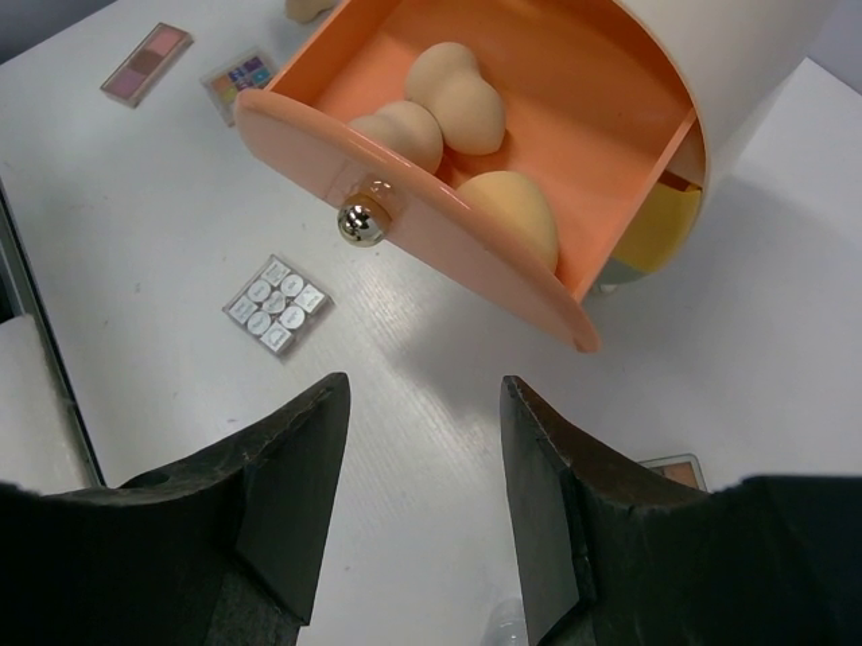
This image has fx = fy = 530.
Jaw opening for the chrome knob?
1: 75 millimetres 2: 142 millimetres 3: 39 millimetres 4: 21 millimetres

4: 21 millimetres

